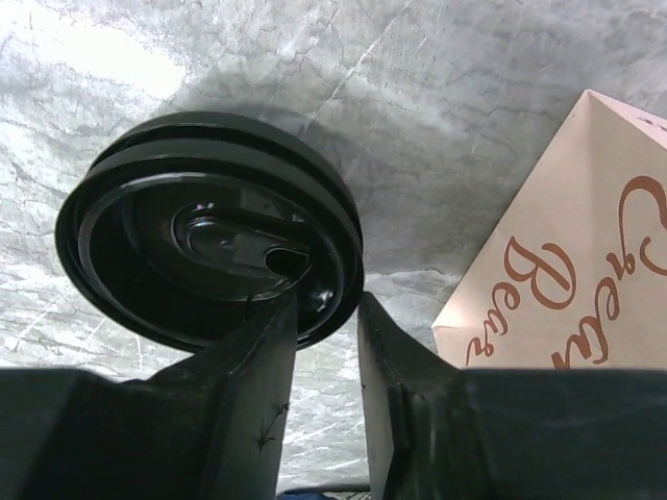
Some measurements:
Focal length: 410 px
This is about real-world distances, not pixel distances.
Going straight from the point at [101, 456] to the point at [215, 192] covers nine centimetres.
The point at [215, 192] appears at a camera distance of twelve centimetres.
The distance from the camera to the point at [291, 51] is twelve centimetres.
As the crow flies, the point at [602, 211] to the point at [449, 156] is five centimetres.
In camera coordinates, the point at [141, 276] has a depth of thirteen centimetres.
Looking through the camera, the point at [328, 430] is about twenty-five centimetres away.
